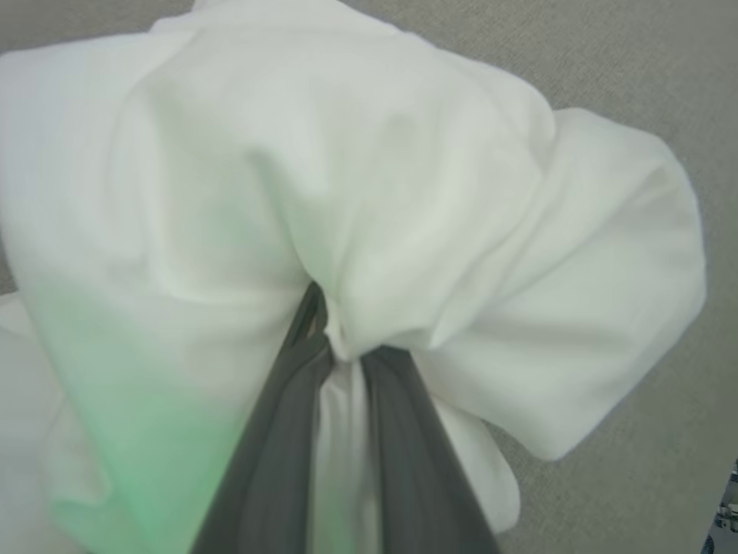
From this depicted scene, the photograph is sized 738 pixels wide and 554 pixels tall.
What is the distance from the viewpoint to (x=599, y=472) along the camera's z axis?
17.2 centimetres

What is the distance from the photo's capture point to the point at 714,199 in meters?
0.235

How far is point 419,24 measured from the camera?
0.235m

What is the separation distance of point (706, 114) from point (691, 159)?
51 mm

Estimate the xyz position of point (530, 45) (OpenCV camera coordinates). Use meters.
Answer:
(0.103, -0.149, 0.246)

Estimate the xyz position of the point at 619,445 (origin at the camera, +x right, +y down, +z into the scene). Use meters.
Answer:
(0.109, 0.074, 0.177)

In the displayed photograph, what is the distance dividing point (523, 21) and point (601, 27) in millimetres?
64

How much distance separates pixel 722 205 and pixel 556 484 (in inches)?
7.61

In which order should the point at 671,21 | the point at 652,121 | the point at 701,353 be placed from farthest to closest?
1. the point at 671,21
2. the point at 652,121
3. the point at 701,353

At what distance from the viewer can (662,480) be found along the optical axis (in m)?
0.176

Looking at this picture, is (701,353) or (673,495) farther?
(701,353)

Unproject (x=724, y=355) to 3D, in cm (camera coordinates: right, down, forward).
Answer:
(17.6, 3.9, 20.1)

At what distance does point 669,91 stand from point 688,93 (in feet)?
0.054

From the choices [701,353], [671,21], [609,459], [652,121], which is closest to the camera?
[609,459]

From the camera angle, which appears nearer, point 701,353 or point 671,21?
point 701,353

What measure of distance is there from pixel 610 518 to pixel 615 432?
1.36 inches

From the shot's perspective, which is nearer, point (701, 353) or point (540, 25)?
point (701, 353)

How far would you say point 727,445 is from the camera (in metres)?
0.186

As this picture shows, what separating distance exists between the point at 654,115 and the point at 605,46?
0.194 feet

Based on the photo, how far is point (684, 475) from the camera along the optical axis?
178 millimetres

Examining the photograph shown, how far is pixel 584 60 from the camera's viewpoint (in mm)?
253

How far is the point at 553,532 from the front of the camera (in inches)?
6.35

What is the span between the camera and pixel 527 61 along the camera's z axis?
0.788 feet
